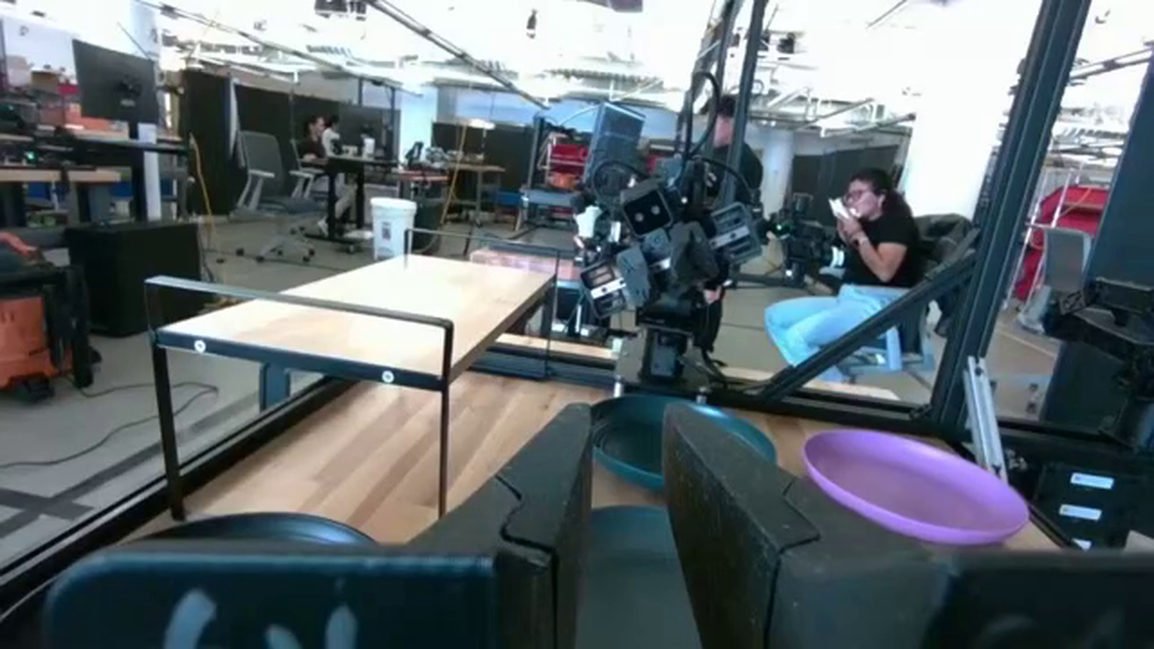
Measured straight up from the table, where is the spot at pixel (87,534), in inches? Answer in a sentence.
Its height is 0.9 inches.
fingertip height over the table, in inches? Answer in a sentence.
The tips are 8.9 inches up.
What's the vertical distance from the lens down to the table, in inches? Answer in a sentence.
It's 10.8 inches up.
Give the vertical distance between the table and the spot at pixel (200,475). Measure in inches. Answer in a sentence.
Its height is 0.6 inches.
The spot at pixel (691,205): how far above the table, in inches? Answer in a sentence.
Its height is 9.5 inches.
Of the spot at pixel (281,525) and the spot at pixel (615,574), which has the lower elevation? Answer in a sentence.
It's the spot at pixel (615,574).
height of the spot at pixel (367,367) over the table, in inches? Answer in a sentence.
Its height is 5.7 inches.
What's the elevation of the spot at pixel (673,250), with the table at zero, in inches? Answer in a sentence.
It's 7.9 inches up.
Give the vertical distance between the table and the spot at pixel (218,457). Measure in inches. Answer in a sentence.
It's 0.8 inches up.
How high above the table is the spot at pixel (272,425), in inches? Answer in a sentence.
It's 0.6 inches up.
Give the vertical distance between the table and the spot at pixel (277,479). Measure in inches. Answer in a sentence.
Its height is 0.0 inches.
